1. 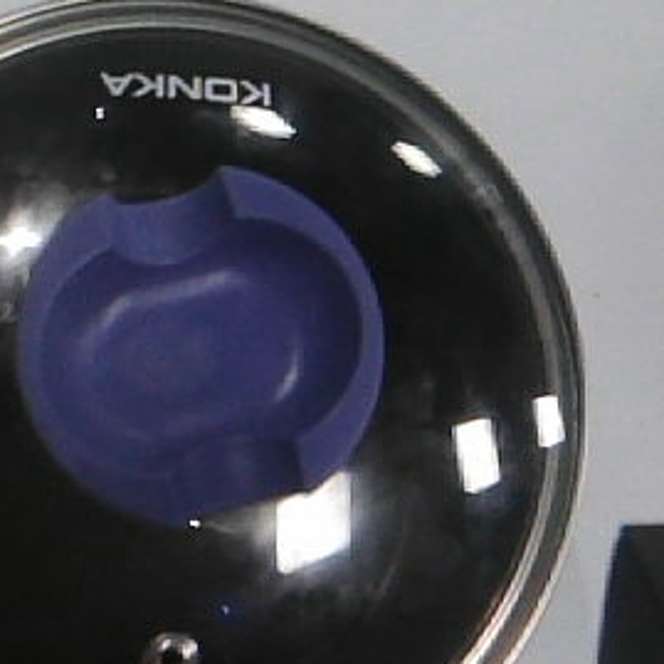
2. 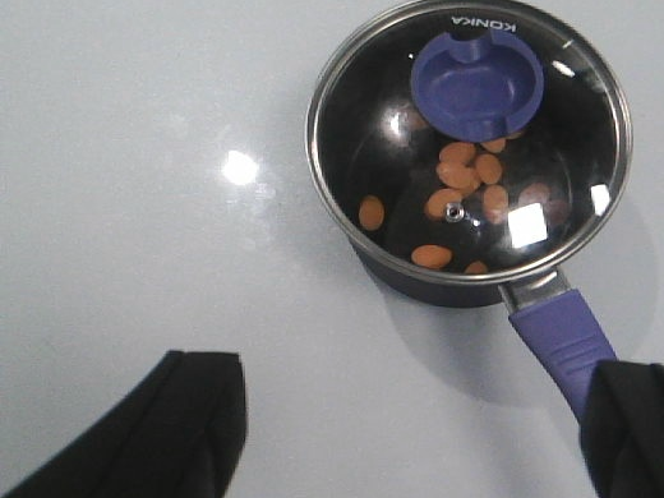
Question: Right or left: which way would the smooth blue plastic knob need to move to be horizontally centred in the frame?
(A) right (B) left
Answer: (B)

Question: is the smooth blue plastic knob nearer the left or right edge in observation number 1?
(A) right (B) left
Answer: (B)

